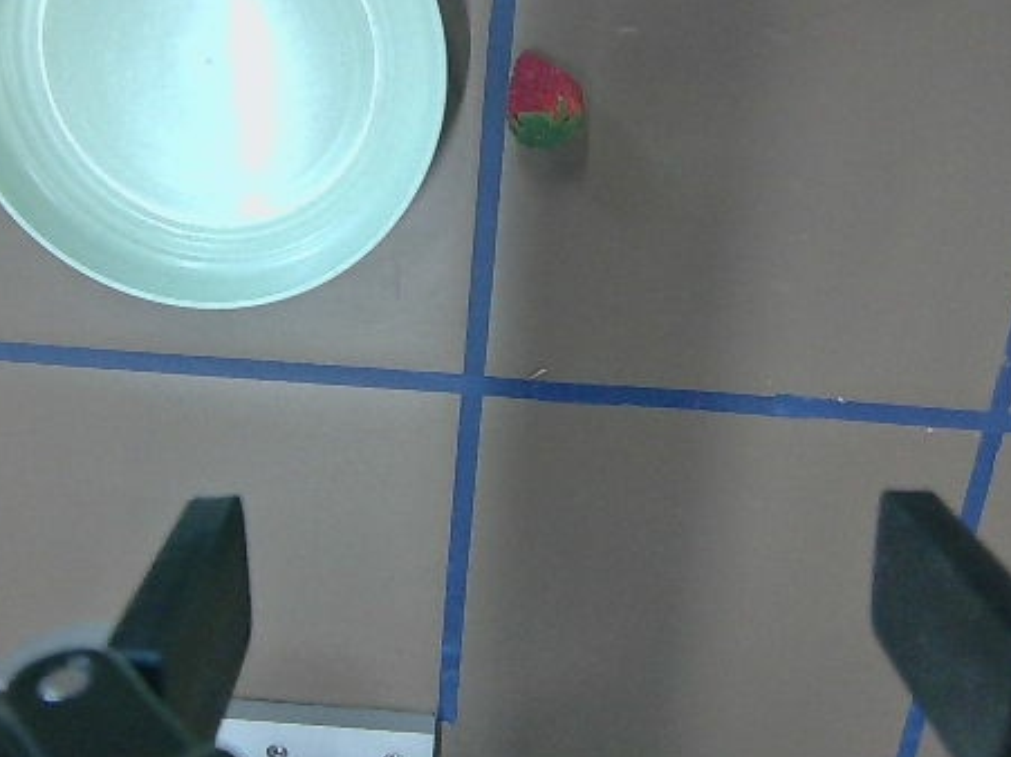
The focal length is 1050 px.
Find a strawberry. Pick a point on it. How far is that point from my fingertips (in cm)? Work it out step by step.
Where the fingertips would meet: at (559, 514), depth ≈ 15.9 cm
Strawberry: at (548, 97), depth ≈ 40.2 cm
Ahead = object depth − fingertip depth = 40.2 − 15.9 = 24.3 cm
Right of the fingertips ≈ 1.3 cm
Down from the fingertips ≈ -10.1 cm
Total distance = √(ahead² + right² + down²) = √(24.3² + 1.3² + (-10.1)²) = 26.3 cm
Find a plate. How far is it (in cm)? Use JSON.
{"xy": [193, 50], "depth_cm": 42.0}
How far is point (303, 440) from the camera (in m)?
0.485
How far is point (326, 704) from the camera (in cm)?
53.6
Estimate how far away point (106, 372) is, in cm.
47.6
